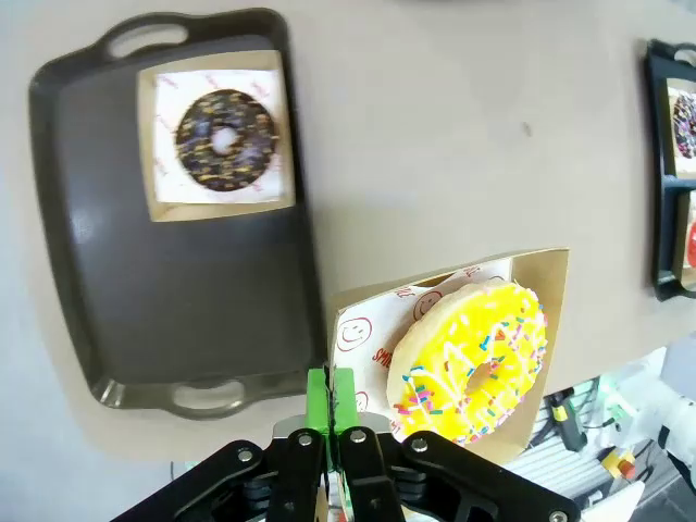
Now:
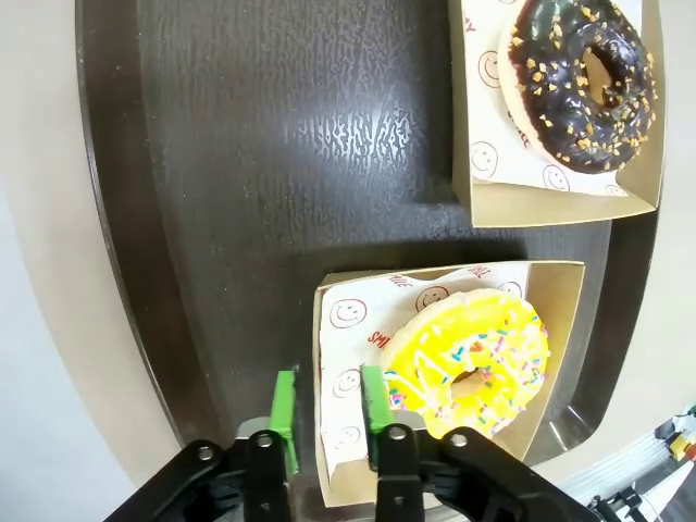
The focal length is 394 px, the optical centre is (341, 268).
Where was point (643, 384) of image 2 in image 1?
hidden
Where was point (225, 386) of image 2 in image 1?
[91, 311]
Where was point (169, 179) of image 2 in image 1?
[67, 212]
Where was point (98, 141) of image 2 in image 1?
[39, 197]
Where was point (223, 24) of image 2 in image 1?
[82, 147]
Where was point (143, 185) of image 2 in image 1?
[57, 214]
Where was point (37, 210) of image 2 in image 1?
[20, 225]
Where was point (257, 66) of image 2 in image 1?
[94, 164]
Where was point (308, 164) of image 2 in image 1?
[114, 204]
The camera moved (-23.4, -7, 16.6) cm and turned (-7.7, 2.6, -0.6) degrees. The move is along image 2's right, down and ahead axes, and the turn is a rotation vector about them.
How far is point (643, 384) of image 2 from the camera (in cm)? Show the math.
In image 1: hidden, so can't triangulate
Depth ≈ 29.4 cm
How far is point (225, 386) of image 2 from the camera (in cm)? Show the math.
In image 1: (91, 311)
Lens distortion: too large to triangulate
Depth ≈ 20.3 cm
